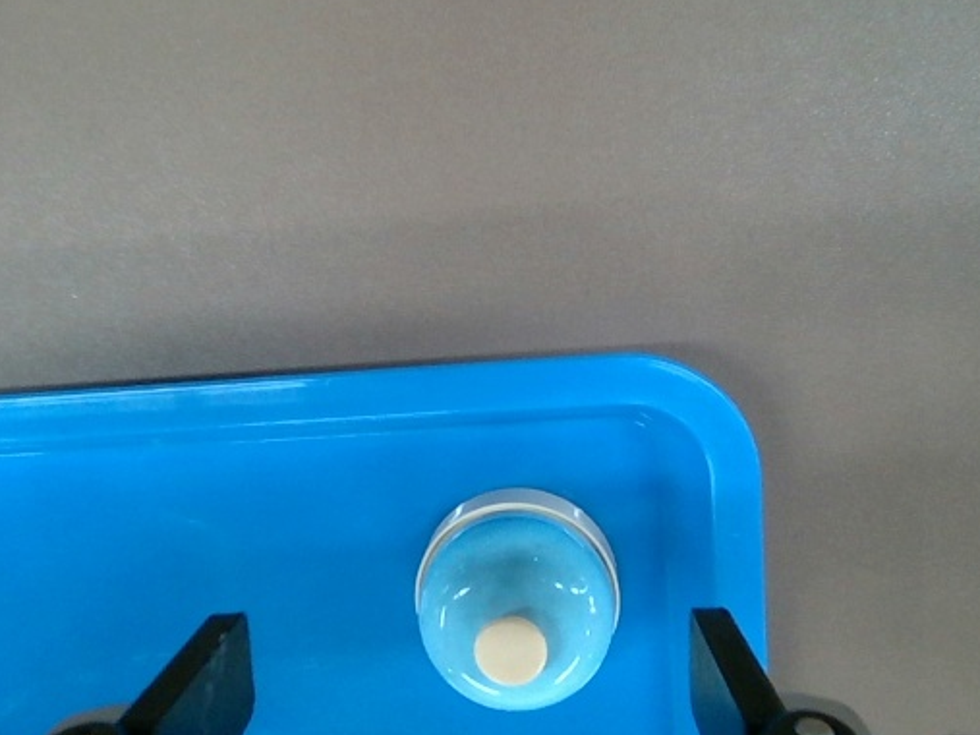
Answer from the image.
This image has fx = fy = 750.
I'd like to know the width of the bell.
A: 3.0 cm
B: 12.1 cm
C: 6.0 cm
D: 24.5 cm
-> C
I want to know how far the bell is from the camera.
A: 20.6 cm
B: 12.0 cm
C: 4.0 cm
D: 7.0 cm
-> A
